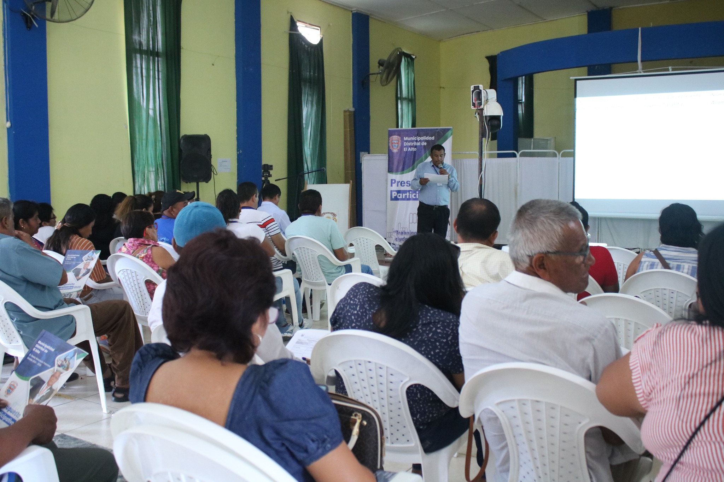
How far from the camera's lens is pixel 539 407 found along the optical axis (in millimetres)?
1246

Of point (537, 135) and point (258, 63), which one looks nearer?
point (258, 63)

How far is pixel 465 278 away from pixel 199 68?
231 inches

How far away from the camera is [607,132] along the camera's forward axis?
637cm

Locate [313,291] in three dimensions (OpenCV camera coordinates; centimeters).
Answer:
(-40, 42, 459)

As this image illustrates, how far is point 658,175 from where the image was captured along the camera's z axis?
6.09 m

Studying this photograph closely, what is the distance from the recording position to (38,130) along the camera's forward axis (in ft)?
17.7

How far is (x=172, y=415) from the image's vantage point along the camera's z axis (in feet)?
2.89

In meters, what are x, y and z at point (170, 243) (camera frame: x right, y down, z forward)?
(-1.31, 0.02, 3.78)

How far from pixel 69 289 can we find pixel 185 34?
5022 mm

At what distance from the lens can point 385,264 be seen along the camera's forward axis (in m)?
7.62

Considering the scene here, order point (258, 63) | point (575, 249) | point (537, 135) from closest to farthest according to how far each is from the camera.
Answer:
point (575, 249) < point (258, 63) < point (537, 135)

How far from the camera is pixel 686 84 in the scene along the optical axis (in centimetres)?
602

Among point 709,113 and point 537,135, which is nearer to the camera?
point 709,113

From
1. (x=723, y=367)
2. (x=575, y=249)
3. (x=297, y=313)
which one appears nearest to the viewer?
(x=723, y=367)

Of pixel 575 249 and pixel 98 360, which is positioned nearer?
pixel 575 249

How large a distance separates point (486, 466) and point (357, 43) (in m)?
8.75

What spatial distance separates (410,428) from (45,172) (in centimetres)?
518

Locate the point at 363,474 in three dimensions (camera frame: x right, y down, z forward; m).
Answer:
(0.00, 0.42, 0.98)

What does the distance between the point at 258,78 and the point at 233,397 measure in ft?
24.1

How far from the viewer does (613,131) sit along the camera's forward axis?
6328 millimetres

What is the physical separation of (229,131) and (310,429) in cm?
708

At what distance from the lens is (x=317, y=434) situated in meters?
0.96
